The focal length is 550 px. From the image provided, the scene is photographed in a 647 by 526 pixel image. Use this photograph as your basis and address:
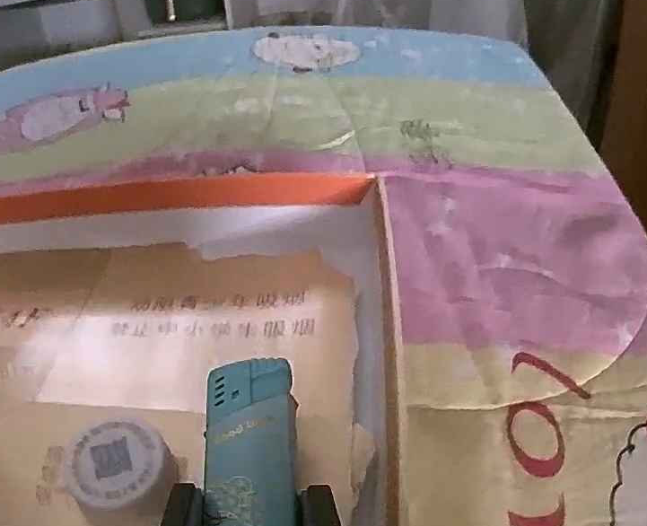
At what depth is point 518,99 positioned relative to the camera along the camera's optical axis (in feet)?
1.17

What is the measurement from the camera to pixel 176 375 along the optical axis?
169 millimetres

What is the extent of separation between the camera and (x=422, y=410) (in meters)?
0.16

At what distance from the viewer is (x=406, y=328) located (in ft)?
0.63

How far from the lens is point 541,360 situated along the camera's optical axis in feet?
0.59

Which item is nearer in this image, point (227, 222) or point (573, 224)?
point (227, 222)

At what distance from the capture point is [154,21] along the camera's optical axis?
1.54 metres

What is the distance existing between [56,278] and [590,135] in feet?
3.56

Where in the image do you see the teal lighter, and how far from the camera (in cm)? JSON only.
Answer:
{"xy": [250, 524], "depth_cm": 10.6}

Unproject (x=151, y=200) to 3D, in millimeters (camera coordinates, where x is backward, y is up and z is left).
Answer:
(-210, 26, 67)

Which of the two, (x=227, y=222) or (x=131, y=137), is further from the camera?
(x=131, y=137)

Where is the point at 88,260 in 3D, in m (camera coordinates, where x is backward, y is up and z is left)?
(-0.219, 0.003, 0.098)

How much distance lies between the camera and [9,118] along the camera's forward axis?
381mm

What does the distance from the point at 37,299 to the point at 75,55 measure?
402mm

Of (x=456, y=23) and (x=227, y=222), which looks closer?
(x=227, y=222)

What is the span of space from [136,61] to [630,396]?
1.444 feet

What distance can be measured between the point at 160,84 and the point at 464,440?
33.6 centimetres

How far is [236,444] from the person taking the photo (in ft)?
0.40
